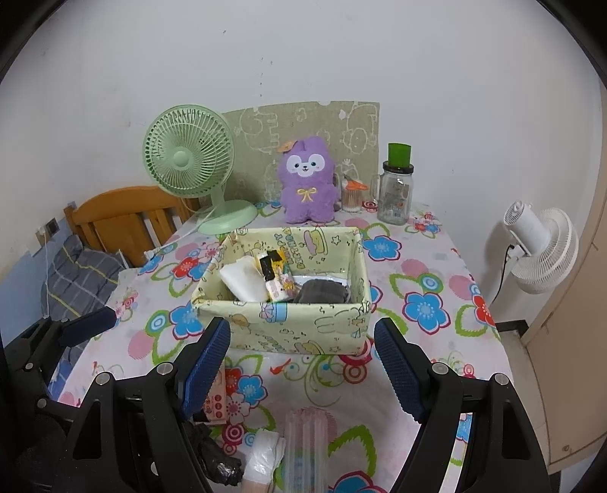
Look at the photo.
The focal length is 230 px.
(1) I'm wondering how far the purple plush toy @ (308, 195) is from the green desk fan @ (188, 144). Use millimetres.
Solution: about 286 mm
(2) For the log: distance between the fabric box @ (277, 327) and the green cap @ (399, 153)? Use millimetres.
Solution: about 423 mm
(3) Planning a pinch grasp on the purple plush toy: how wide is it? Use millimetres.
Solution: about 120 mm
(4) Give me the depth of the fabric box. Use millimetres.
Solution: about 237 mm
